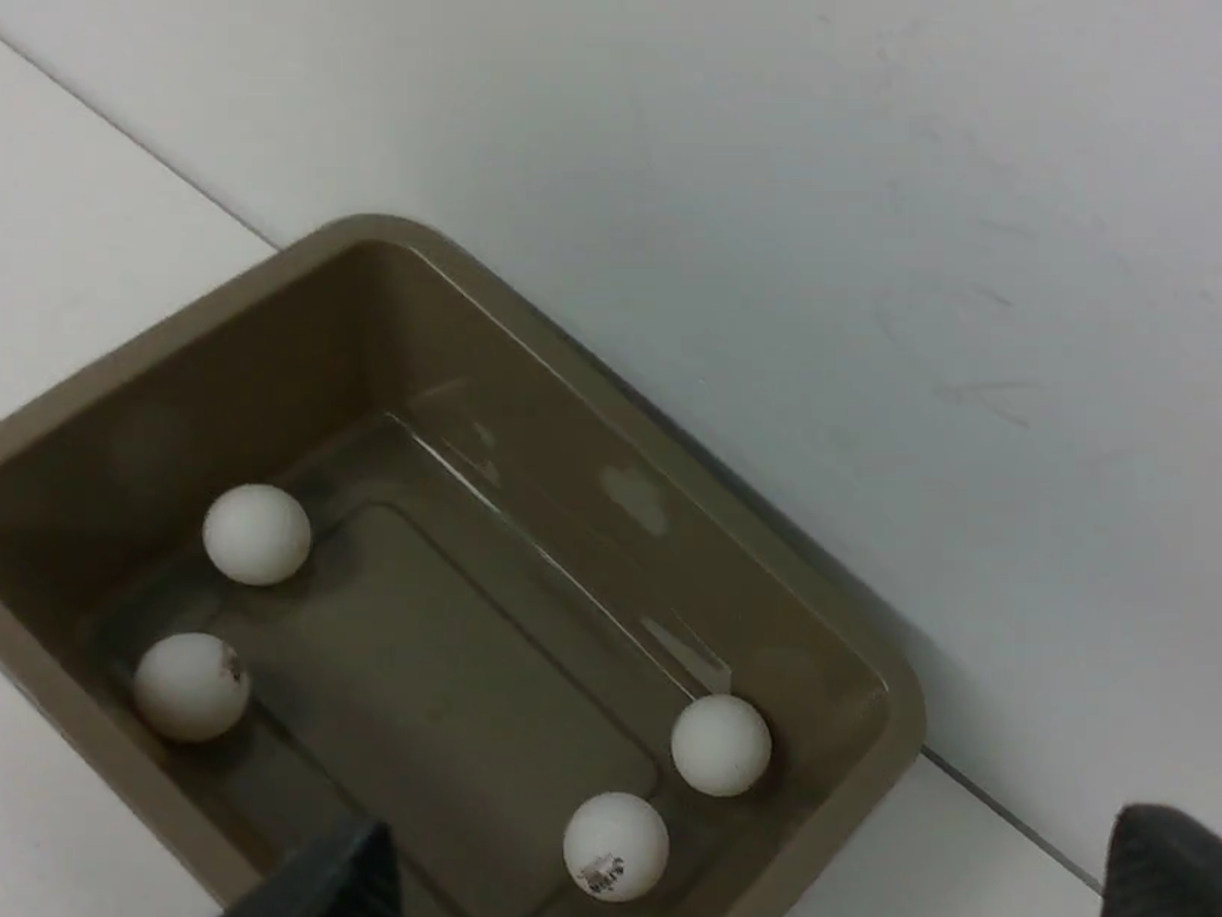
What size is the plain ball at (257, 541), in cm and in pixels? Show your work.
Actual span ≈ 4.0 cm
Opposite edges: (257, 485), (257, 585)
Apparent span = 585 − 485 = 100 px
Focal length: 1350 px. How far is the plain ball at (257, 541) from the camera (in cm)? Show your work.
Distance from the camera = focal length × actual span / apparent span = 1350 × 4.0 / 100 = 54.0 cm
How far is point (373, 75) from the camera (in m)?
0.51
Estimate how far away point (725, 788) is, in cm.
53.7
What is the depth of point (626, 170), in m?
0.46
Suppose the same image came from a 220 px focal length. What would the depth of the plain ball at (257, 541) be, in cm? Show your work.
Distance from the camera = focal length × actual span / apparent span = 220 × 4.0 / 100 = 8.8 cm
